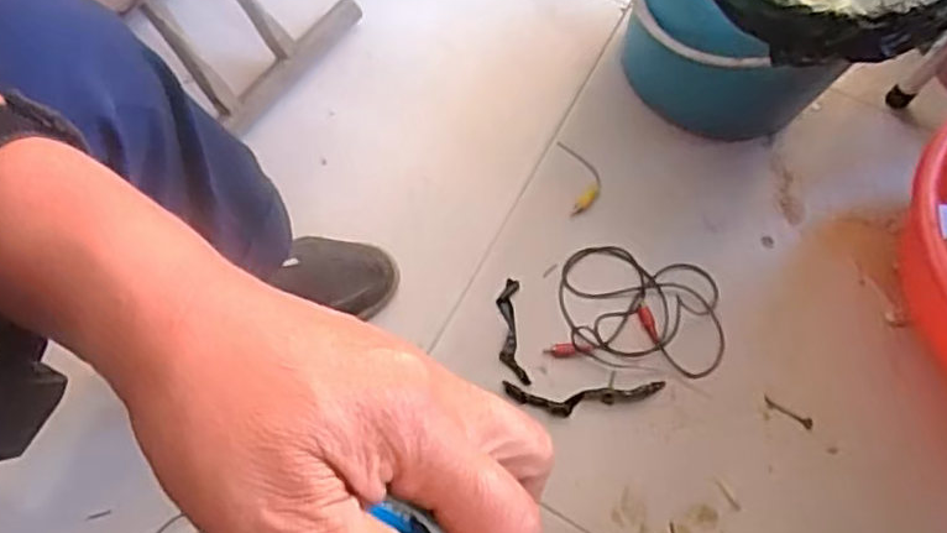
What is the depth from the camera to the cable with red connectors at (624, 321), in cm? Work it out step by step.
Opposite edges: (545, 349), (725, 349)
Physical span across the line of sight ≈ 18.1 cm
Apparent span = 725 − 545 = 180 px
Focal length ≈ 780 px
Depth = focal length × physical span ÷ apparent span = 780 × 18.1 ÷ 180 = 78.4 cm
